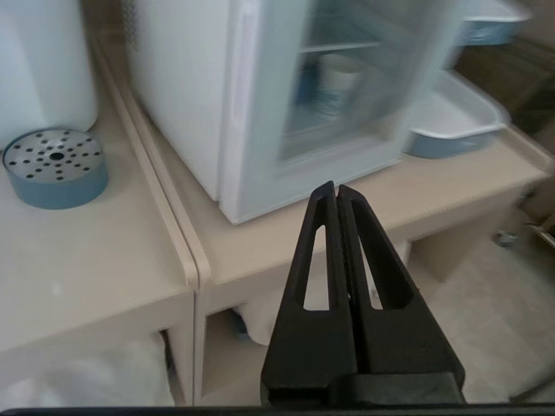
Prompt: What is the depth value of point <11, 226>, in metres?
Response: 0.498

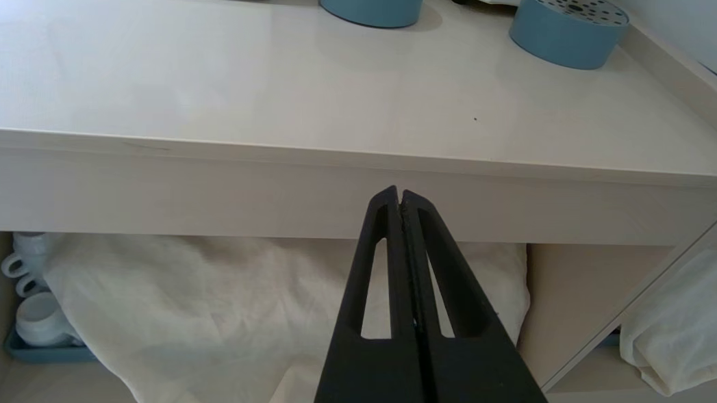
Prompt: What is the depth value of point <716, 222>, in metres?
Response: 0.446

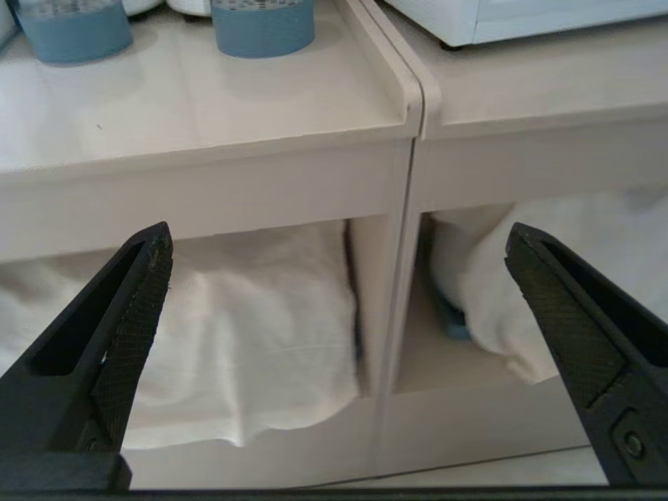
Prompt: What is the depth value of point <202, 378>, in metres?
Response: 0.695

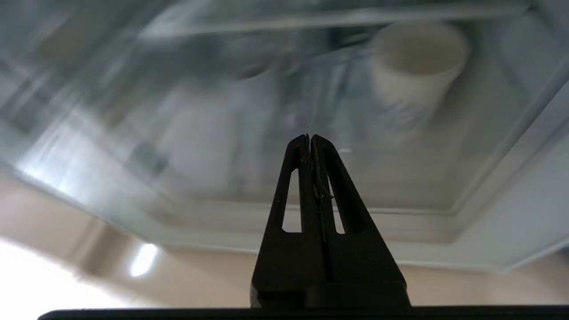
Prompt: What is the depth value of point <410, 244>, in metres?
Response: 0.300

